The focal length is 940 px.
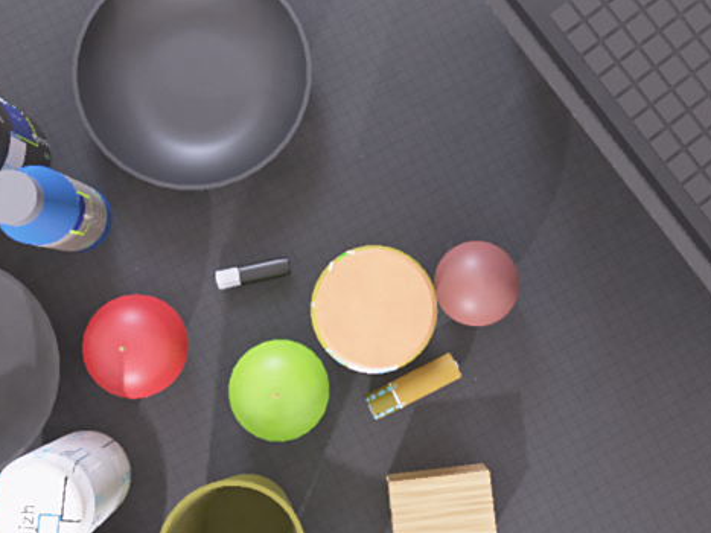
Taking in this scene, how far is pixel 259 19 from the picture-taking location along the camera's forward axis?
2.133ft

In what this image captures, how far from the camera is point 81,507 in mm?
533

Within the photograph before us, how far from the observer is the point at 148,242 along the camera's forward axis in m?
0.656

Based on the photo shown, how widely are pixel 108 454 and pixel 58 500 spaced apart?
0.082 m

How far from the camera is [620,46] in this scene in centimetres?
65.3

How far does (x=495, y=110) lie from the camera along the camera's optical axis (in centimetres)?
66.3

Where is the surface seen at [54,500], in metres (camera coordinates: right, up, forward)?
(-0.167, -0.129, 0.531)

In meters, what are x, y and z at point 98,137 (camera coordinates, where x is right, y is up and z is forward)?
(-0.171, 0.086, 0.627)

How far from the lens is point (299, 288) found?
65.6cm

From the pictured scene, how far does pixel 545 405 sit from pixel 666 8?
0.961 feet

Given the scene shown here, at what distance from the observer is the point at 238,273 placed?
0.645 m

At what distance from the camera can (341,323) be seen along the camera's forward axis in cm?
52.5

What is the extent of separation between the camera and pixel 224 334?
65.4cm

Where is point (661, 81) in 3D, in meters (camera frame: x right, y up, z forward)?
(0.215, 0.130, 0.653)
